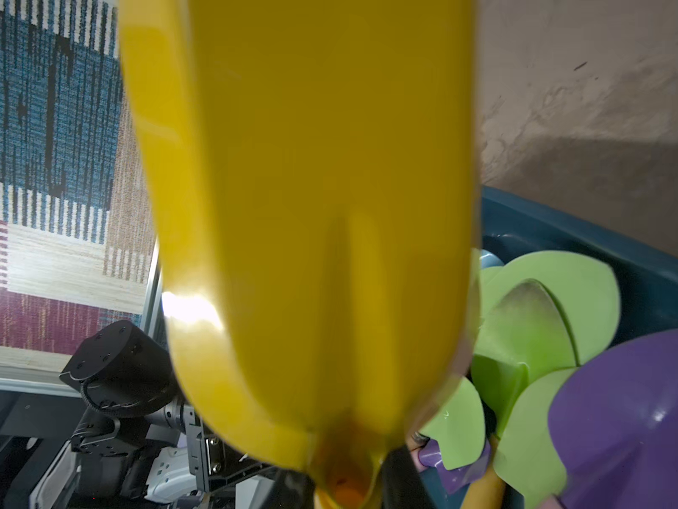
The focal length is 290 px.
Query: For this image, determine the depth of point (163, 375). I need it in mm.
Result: Point (163, 375) sits about 287 mm away.
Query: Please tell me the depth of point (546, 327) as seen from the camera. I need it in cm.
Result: About 19.3 cm.
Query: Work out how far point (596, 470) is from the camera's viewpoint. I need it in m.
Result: It's about 0.155 m away.
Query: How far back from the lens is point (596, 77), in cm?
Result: 21.9 cm.
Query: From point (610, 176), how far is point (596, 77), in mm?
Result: Roughly 84 mm.
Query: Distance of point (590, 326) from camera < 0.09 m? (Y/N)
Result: N
